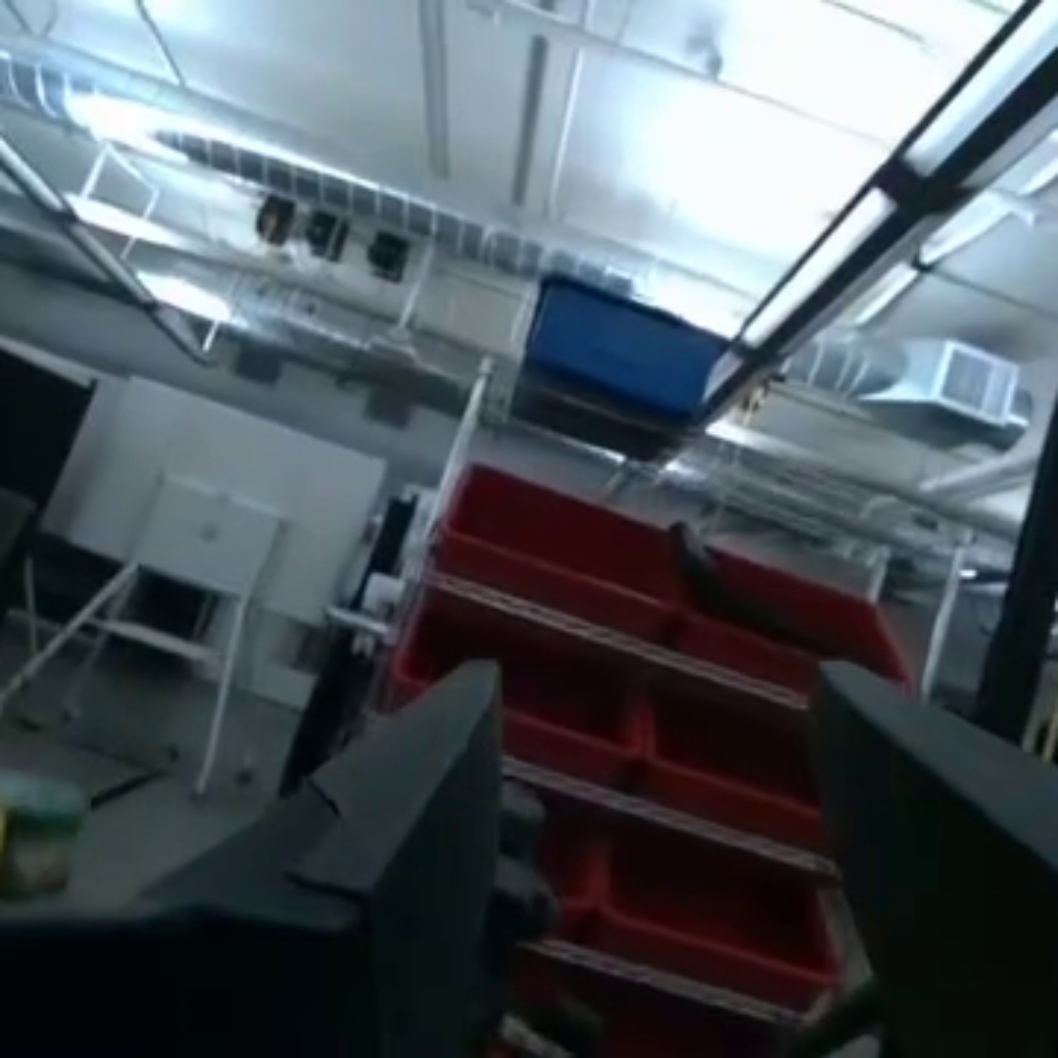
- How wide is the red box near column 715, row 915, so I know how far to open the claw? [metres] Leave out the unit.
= 0.29
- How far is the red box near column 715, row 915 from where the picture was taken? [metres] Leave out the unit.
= 2.17
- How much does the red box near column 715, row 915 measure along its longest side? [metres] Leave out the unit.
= 0.52
